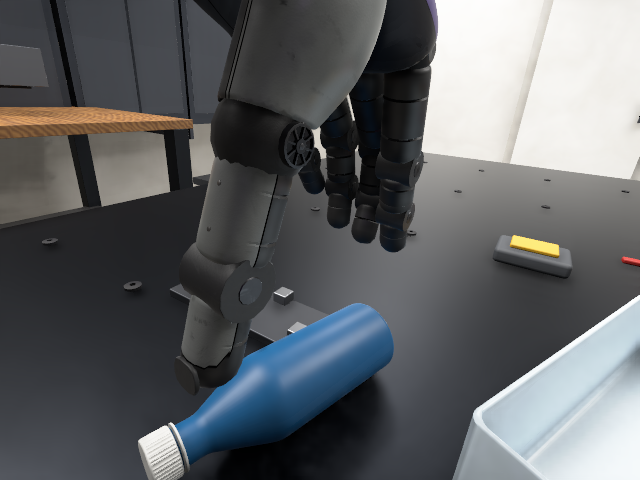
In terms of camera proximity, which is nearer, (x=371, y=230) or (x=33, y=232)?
(x=371, y=230)

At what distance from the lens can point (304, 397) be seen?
0.262 m

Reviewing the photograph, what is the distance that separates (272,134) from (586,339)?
0.897 ft

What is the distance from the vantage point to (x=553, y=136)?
9.488 feet

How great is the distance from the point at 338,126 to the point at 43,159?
2.814m

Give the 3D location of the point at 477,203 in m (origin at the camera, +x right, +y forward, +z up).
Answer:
(0.454, 0.991, 0.105)

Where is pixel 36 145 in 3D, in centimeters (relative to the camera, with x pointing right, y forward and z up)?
(-187.4, 227.1, 62.5)

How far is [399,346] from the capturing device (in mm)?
398

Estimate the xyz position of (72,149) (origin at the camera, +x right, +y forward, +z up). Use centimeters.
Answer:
(-153.6, 213.1, 56.1)

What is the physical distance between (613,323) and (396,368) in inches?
7.58

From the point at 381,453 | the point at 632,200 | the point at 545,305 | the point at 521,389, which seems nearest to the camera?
the point at 521,389

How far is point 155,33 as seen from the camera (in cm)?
222.6

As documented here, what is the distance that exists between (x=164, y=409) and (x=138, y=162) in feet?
9.961

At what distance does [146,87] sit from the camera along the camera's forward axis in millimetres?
2264

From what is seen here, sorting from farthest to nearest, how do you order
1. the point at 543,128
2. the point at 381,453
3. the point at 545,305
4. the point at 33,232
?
the point at 543,128, the point at 33,232, the point at 545,305, the point at 381,453

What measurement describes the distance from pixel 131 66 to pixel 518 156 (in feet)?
10.213

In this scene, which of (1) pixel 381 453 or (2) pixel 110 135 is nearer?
(1) pixel 381 453

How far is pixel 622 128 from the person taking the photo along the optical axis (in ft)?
8.691

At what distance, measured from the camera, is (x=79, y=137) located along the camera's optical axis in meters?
2.101

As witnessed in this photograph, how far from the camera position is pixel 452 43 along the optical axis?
3.163m

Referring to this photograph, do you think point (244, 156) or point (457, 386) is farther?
point (457, 386)

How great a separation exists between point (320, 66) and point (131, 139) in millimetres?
3167

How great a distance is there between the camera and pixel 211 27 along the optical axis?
255.8 centimetres
